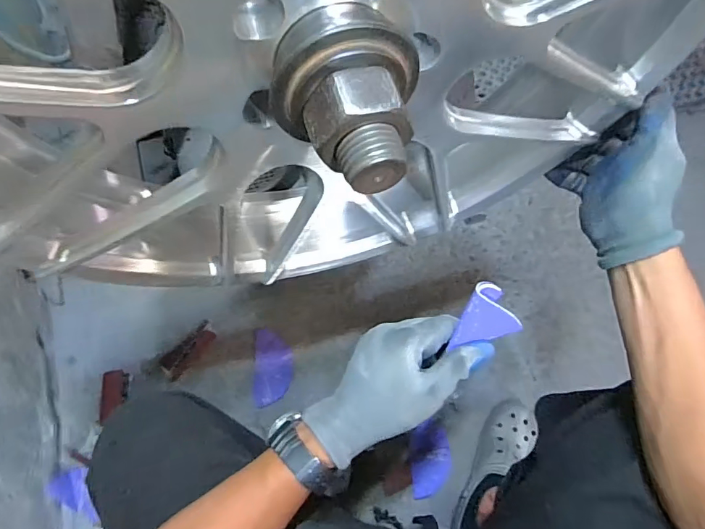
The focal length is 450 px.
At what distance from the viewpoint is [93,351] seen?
87.3 centimetres

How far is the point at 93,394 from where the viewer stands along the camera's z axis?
84.8cm

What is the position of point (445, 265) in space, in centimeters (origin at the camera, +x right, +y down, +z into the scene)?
(19.8, 0.3, 96.9)

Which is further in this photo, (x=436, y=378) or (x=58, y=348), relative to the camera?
(x=58, y=348)

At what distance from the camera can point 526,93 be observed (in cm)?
43.9

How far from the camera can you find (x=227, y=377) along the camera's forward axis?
83.0 cm

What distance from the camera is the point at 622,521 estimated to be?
0.406 metres

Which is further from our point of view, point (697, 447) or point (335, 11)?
point (697, 447)

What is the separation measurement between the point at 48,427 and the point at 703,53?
164.9cm

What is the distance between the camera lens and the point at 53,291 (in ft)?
2.942

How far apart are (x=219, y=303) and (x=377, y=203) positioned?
1.659ft

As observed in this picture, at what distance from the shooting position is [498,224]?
0.980m

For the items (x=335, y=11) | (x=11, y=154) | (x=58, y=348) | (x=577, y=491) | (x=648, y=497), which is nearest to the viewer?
(x=335, y=11)

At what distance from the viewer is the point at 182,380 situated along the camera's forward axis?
83.9cm

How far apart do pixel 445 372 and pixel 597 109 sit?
26.5cm

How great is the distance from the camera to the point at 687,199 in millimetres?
1048

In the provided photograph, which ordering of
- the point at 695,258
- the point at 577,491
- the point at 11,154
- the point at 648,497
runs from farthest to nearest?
the point at 695,258, the point at 577,491, the point at 648,497, the point at 11,154

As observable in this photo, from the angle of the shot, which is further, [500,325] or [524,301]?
[524,301]

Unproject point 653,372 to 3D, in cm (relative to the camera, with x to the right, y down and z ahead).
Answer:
(24.5, 8.8, 37.0)

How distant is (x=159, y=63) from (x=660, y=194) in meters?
0.373

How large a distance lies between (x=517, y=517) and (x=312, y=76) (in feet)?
1.515

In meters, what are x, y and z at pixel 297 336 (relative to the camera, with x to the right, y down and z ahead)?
(-0.111, 0.145, 0.915)

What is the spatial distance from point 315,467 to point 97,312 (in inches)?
27.82
